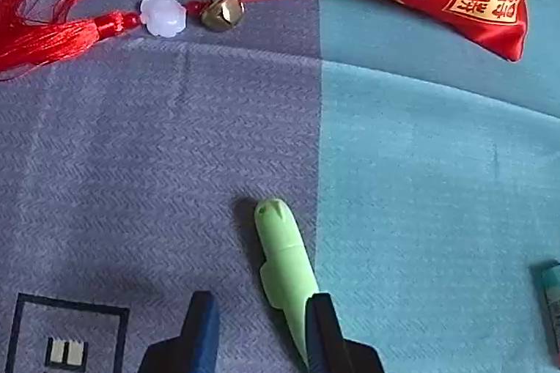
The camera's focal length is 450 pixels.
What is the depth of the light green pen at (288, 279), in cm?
15.0
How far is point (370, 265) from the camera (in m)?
0.161
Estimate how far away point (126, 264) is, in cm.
14.4
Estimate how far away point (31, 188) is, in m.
0.147
